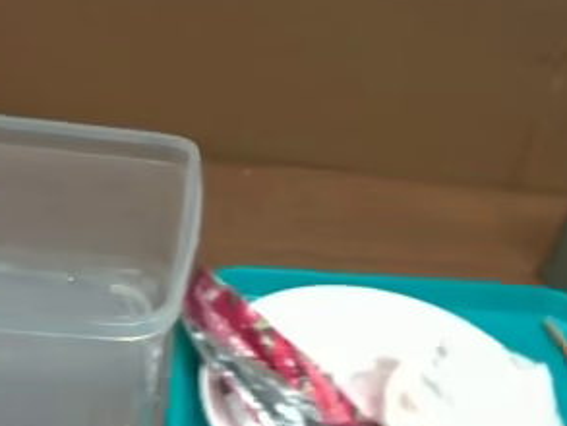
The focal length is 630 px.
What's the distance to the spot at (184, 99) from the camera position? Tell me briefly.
Depth: 59.3 cm.
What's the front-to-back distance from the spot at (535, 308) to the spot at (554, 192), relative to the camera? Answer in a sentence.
It's 21.5 cm farther away.
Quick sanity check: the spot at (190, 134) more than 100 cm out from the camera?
No.
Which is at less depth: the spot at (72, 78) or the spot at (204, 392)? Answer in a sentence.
That's the spot at (204, 392).
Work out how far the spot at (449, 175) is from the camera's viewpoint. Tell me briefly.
Somewhere near 64.4 cm.
